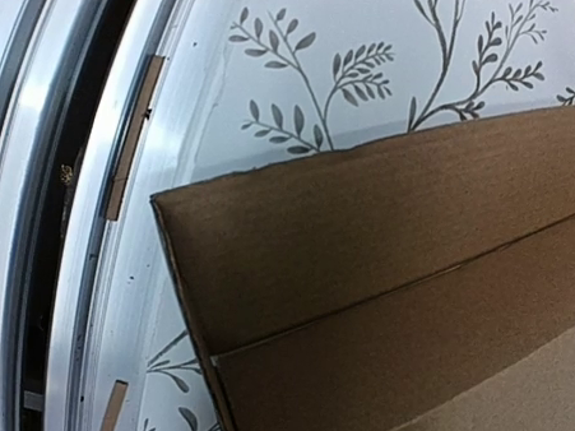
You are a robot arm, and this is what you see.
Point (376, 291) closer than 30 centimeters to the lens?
yes
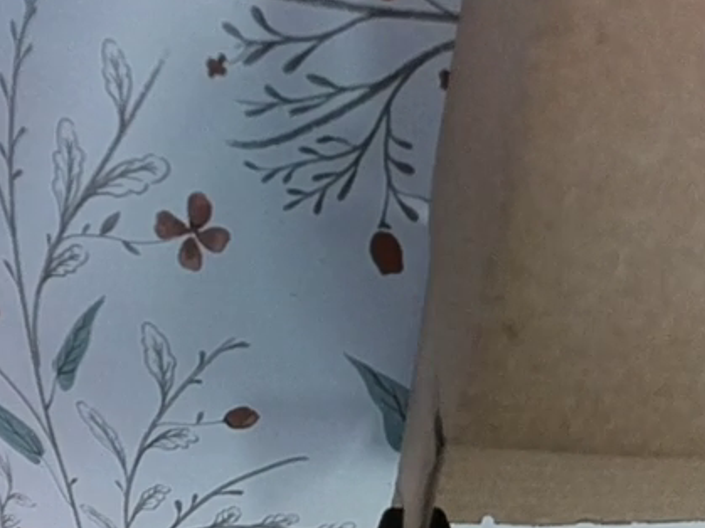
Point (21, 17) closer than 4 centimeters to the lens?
no
